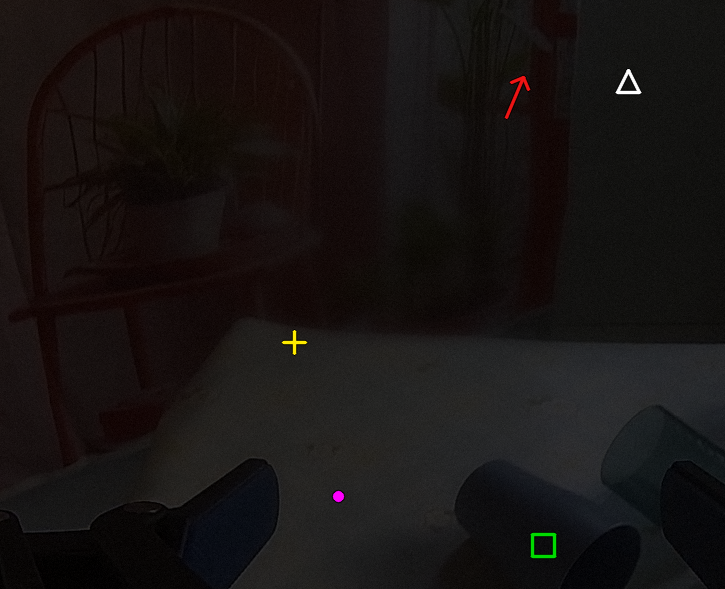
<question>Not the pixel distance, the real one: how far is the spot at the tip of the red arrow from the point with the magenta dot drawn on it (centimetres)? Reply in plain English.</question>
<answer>About 76.0 centimetres, straight-line.</answer>
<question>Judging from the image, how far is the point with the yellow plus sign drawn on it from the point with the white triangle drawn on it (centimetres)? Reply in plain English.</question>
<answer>My estimate is 102.3 centimetres.</answer>
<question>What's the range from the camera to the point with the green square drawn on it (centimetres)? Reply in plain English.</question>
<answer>About 32.6 centimetres from the camera.</answer>
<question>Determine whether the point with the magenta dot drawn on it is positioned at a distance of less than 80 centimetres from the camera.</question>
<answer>Yes.</answer>
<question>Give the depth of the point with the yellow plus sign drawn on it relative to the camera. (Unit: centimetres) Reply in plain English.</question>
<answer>Roughly 62.1 centimetres from the viewpoint.</answer>
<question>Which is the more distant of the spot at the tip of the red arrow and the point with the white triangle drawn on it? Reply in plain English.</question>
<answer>The point with the white triangle drawn on it lies farther out.</answer>
